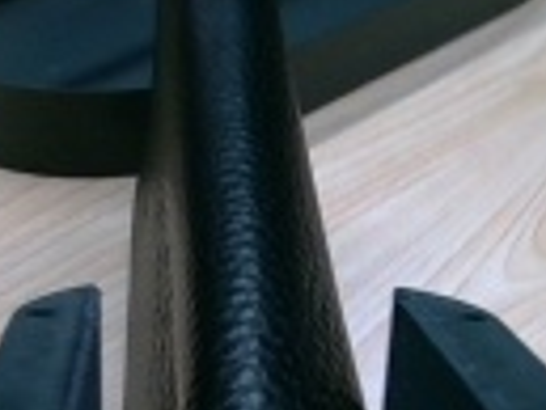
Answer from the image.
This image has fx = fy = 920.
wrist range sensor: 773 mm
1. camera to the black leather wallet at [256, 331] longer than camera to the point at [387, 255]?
No
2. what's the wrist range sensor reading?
773 mm
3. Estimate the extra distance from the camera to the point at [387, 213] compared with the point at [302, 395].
0.182 metres
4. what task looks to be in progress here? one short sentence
The gripper seems to be picking up or placing a dark, leather-textured item near a tray-like container.
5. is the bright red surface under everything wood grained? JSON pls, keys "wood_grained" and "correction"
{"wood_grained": true, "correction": "the surface is pale, light wood coloured, not bright red"}
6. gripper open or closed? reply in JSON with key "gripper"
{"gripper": "open"}
